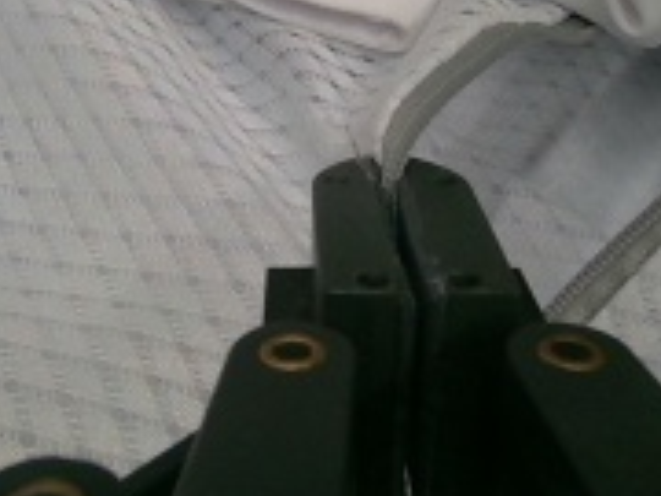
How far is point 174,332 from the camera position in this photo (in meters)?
0.131

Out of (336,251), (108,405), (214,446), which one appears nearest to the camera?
(214,446)

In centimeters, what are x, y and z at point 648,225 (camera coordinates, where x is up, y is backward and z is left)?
(0.4, -12.3, -4.8)

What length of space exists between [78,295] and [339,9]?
64 mm

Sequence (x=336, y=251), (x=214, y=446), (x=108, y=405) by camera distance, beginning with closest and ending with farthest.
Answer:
(x=214, y=446) < (x=336, y=251) < (x=108, y=405)

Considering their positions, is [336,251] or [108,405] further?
[108,405]

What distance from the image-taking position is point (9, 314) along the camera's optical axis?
0.426 feet

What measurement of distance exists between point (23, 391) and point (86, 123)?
46 millimetres

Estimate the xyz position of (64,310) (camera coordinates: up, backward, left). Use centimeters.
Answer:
(-1.0, -13.1, 4.4)

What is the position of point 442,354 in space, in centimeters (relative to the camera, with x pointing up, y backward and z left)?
(-1.0, -7.6, -1.0)

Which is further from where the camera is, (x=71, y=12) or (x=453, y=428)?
(x=71, y=12)

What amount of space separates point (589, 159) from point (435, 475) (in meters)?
0.074

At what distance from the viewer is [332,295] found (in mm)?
76

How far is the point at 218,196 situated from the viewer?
11.9cm

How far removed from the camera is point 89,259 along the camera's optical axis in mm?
135

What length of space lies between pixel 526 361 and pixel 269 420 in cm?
2.3

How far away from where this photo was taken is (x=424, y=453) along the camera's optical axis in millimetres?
78

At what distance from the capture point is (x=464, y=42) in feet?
0.403

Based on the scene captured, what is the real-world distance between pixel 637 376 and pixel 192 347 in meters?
0.076

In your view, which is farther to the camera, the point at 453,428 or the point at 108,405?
the point at 108,405

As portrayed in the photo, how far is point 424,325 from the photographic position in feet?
0.257

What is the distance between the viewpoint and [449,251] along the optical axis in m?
0.081

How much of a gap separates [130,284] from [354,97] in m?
0.049
